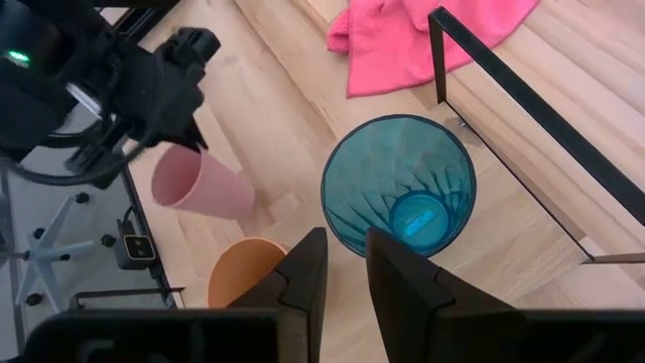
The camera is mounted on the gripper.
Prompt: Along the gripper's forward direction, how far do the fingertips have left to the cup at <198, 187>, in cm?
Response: 23.4

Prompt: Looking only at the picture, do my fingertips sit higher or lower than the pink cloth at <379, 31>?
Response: lower

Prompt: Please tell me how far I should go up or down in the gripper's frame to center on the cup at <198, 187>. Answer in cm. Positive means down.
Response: 7.1

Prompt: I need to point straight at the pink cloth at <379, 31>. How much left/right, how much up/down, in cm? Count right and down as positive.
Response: 6.9, -9.5

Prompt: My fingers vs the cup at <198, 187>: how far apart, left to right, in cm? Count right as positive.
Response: -14.4

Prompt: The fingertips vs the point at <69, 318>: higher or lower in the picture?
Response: higher

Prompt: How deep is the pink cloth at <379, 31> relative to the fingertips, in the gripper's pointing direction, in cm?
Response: 40.0

